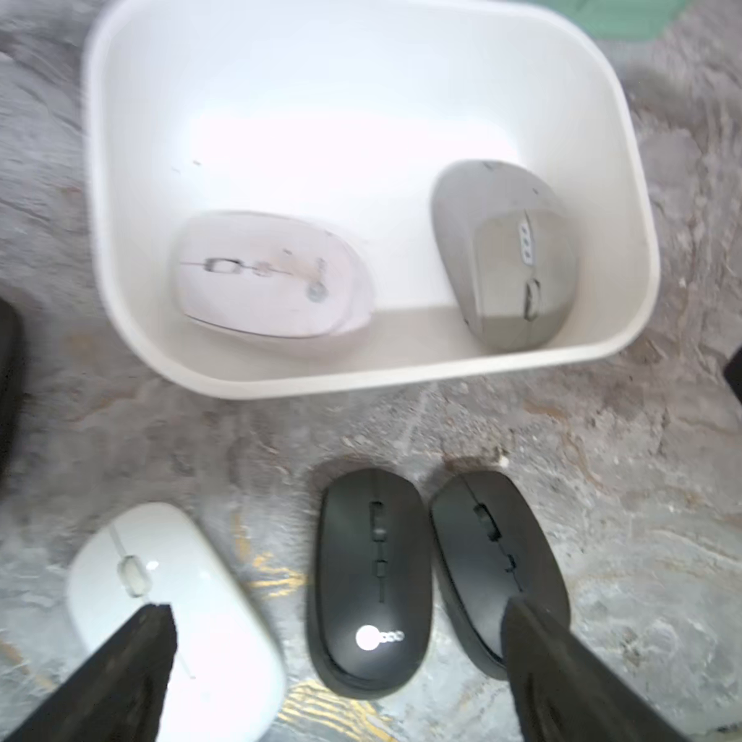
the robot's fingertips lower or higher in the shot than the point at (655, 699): Higher.
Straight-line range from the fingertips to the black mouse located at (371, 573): 9.8 cm.
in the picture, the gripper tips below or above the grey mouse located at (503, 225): Below.
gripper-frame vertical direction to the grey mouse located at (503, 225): Up.
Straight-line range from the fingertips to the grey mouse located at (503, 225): 18.6 cm.
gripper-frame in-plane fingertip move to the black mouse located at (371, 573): 1.5 cm right, 7.0 cm down.
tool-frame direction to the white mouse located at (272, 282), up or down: Up.
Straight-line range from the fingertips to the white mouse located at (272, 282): 13.6 cm.
